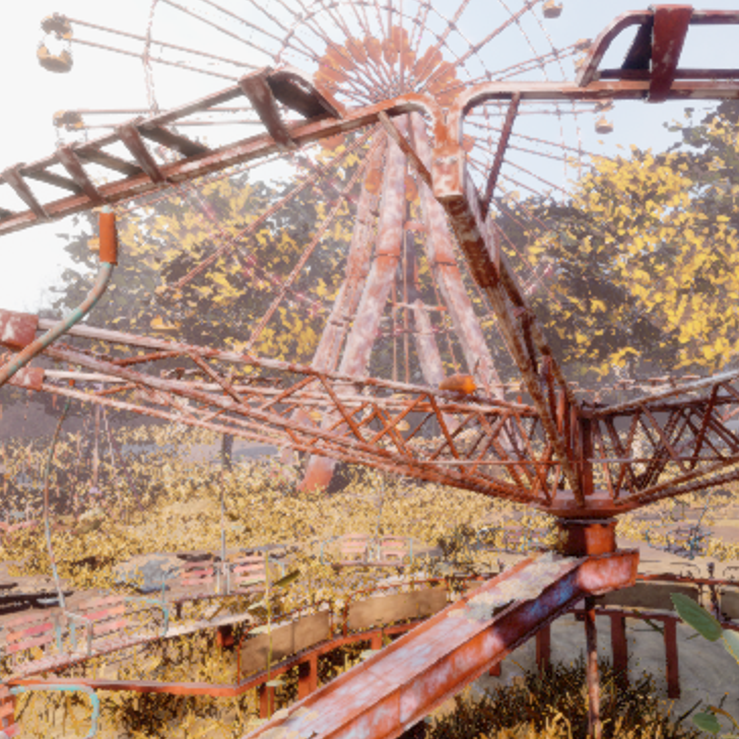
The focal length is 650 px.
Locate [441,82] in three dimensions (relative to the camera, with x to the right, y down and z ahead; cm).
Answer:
(573, -2182, 4899)

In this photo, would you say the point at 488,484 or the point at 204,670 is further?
the point at 204,670

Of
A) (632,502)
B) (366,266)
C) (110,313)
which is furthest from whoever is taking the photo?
(110,313)

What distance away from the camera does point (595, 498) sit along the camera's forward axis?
5472mm

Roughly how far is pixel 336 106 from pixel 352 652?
8709 millimetres

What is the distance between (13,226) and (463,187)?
1834 millimetres

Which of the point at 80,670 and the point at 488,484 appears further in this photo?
the point at 80,670

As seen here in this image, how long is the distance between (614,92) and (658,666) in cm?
995

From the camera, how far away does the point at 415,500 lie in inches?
1186

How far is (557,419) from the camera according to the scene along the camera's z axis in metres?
3.50

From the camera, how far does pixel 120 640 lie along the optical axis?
658 centimetres

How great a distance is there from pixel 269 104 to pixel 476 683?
8689 mm

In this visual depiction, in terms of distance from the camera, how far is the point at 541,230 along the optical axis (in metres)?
72.5

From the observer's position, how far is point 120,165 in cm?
233

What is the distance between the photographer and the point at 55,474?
5300 centimetres

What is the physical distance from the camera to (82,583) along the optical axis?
17606 mm

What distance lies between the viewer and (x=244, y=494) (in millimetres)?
33609

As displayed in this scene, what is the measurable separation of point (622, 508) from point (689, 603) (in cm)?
225

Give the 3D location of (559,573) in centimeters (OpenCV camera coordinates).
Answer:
(163, 174, 534)

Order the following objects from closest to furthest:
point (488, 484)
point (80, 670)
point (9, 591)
1. point (488, 484)
2. point (80, 670)
3. point (9, 591)

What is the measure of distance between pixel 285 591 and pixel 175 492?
88.4 feet

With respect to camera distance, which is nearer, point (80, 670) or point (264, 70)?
point (264, 70)

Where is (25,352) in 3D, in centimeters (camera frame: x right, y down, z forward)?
(-102, -5, 217)
